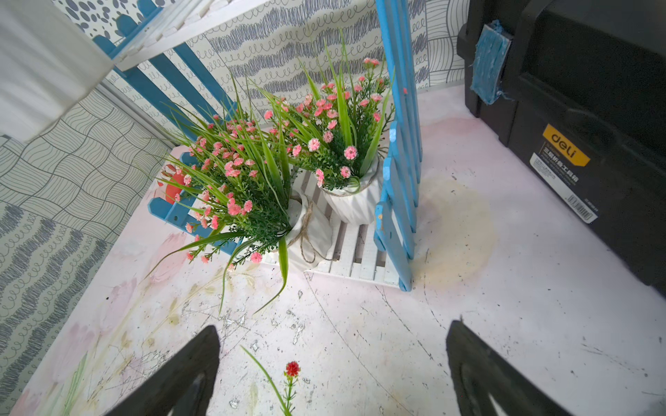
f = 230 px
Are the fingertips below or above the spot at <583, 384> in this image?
above
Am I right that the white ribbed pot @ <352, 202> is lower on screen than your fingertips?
no
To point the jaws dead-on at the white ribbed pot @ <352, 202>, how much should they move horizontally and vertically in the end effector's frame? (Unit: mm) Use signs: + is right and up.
(26, -39)
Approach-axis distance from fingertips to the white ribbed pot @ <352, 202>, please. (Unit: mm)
195
